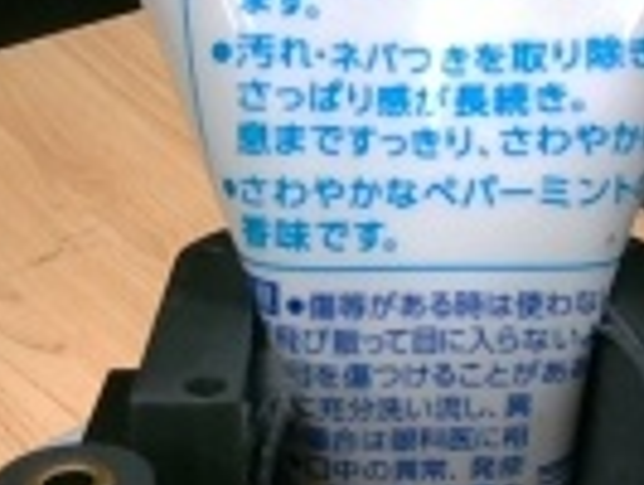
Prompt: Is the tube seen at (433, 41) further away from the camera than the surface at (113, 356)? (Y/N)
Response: N

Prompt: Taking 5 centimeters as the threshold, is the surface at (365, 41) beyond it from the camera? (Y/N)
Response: Y

